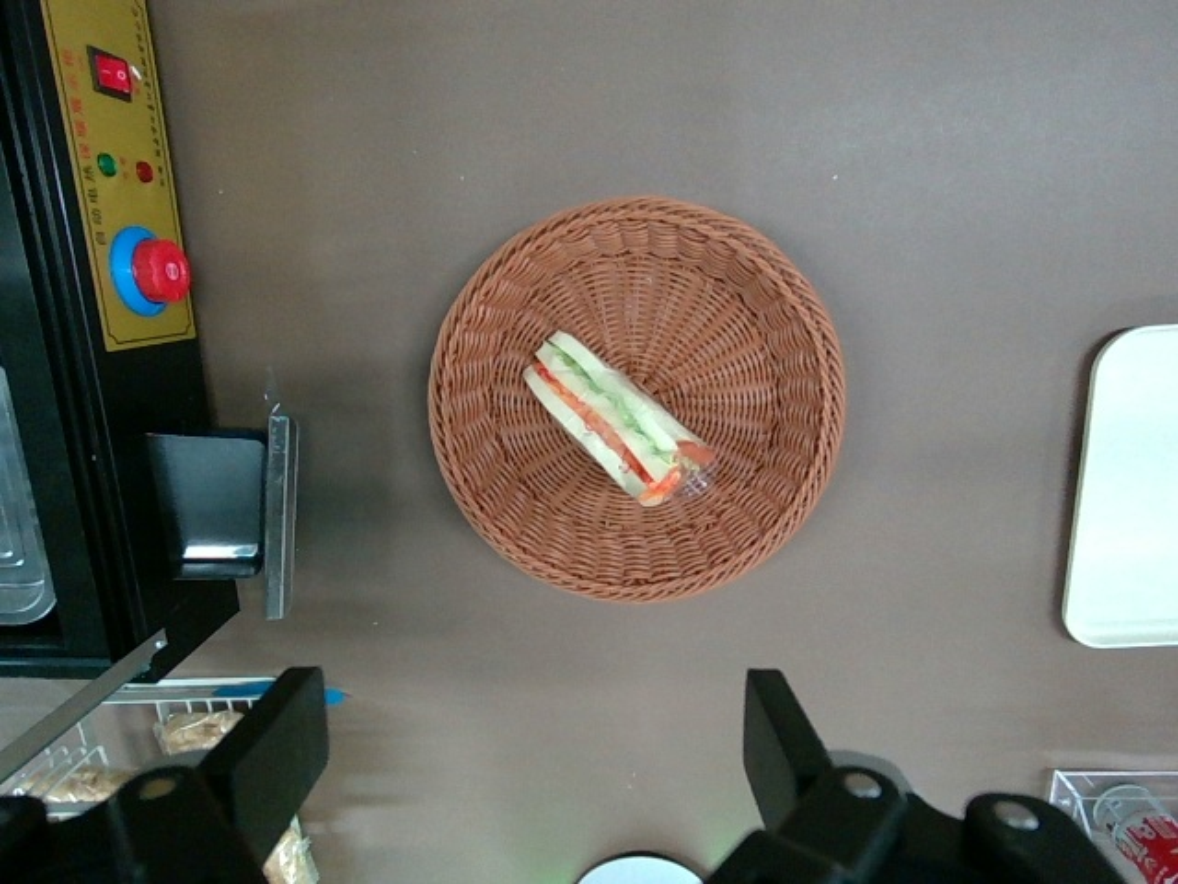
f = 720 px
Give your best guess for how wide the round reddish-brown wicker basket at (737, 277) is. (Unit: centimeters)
29.1 centimeters.

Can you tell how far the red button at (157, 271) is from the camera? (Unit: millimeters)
464 millimeters.

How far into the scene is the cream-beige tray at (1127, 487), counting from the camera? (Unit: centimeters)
55.3 centimeters.

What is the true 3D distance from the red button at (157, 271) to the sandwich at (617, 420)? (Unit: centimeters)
31.6 centimeters.

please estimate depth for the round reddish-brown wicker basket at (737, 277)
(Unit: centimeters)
49.9 centimeters.

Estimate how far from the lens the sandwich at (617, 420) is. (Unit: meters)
0.463 meters.

